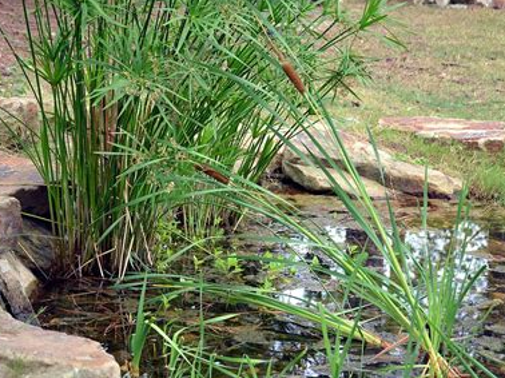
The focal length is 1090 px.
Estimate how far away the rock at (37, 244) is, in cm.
426.2
